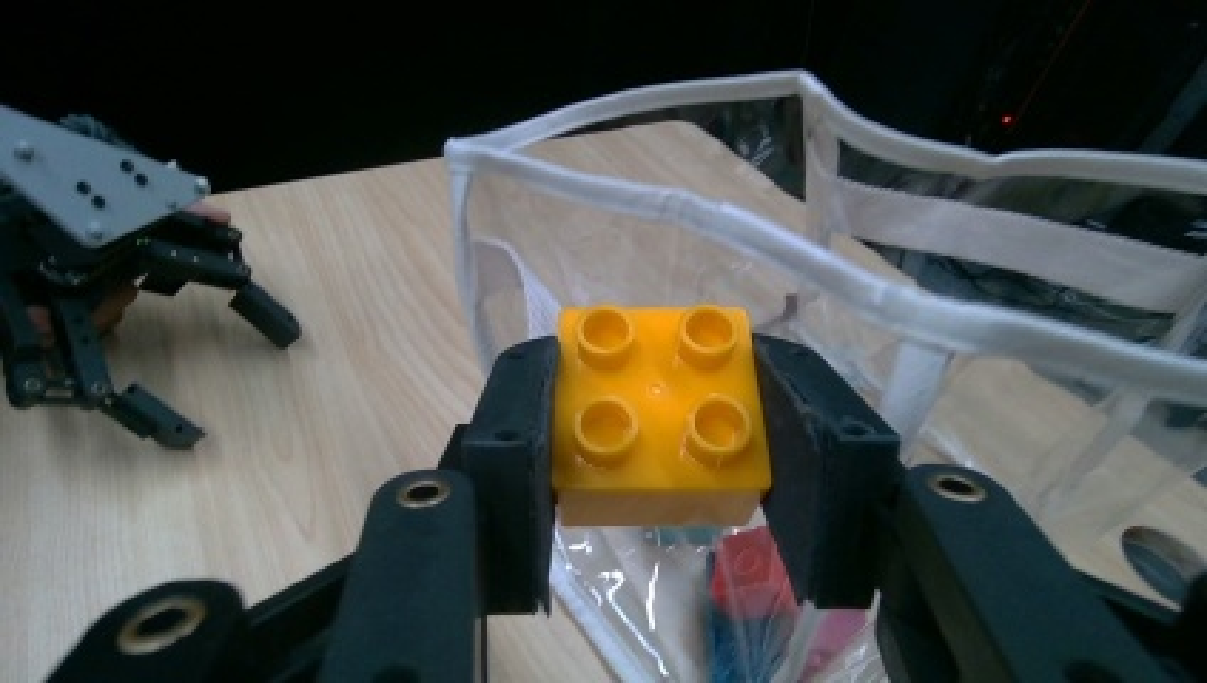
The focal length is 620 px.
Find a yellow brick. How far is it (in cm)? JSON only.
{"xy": [661, 414], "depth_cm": 9.5}
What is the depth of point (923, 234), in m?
0.296
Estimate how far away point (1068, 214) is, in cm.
26.7
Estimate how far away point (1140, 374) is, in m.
0.130
